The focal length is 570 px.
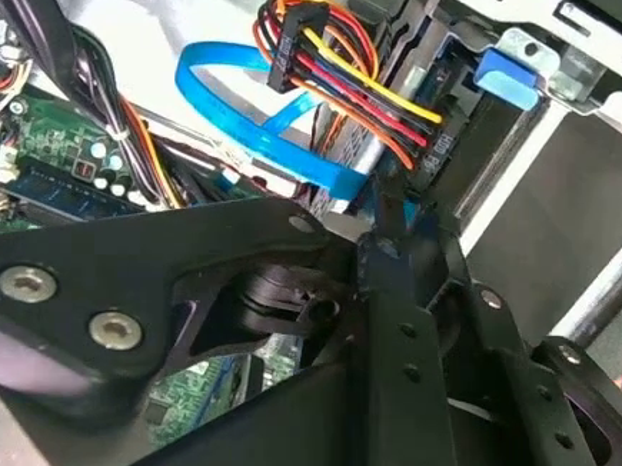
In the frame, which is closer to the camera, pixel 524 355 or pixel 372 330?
pixel 372 330

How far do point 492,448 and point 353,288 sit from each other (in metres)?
0.04

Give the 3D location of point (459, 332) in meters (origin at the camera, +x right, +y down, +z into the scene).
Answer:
(0.030, 0.020, 0.113)

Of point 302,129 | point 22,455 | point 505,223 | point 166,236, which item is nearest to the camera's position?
point 22,455

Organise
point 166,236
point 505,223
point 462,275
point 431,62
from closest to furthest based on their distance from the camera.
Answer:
point 166,236
point 462,275
point 431,62
point 505,223

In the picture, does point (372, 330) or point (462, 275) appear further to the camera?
point (462, 275)

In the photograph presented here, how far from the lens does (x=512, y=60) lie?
0.15 m

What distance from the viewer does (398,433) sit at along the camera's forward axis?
0.07m

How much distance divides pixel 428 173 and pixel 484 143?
0.064ft

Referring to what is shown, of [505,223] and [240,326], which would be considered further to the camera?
[505,223]

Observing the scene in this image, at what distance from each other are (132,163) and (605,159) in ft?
0.65

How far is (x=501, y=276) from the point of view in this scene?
25.9 cm

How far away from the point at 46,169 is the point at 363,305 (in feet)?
0.90

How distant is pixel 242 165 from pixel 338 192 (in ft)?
0.36

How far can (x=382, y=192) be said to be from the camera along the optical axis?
143 mm

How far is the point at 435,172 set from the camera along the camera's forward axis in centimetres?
15.7

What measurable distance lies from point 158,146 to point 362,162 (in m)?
0.12

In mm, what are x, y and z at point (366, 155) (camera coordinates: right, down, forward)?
(17, -24, 172)

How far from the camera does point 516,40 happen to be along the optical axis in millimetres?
142

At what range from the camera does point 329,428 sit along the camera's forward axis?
74 mm

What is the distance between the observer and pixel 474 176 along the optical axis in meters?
0.17

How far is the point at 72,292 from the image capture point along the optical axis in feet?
0.24

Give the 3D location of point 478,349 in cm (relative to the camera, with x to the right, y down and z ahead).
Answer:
(3.2, 2.2, 10.4)
